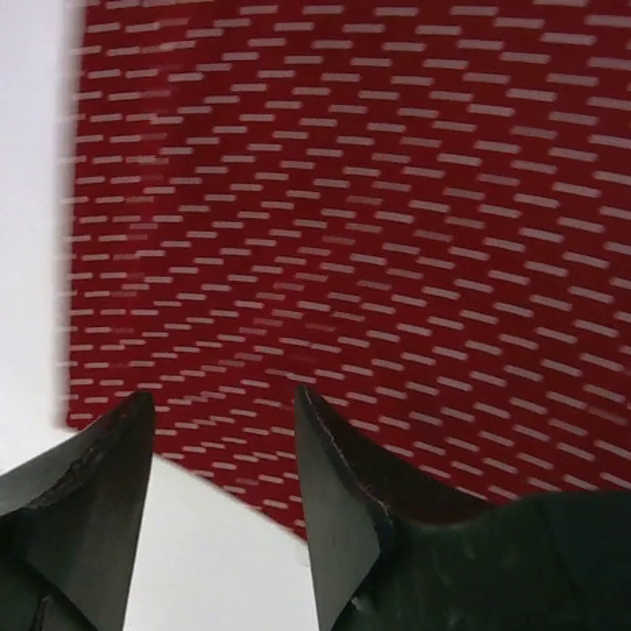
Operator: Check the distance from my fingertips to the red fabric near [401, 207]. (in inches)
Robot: 4.2 in.
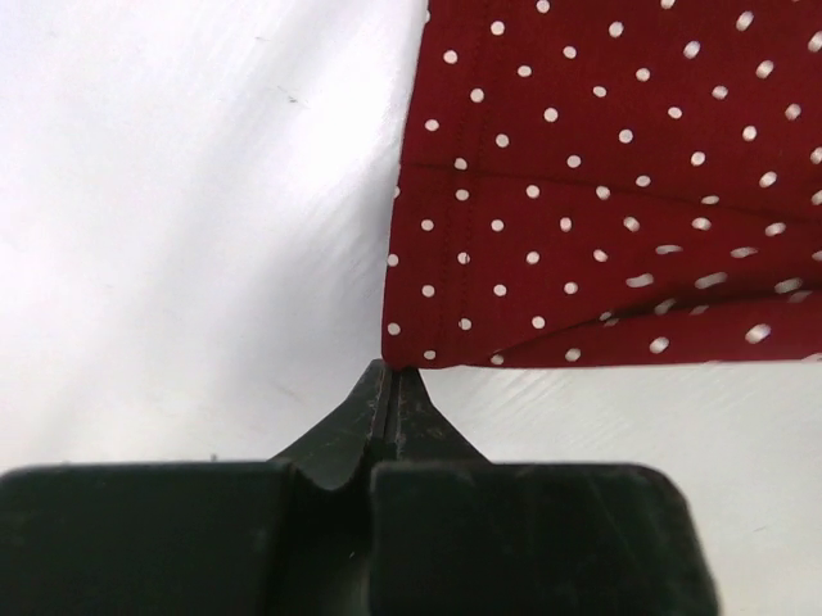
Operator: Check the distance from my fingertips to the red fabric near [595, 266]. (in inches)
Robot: 2.5 in.
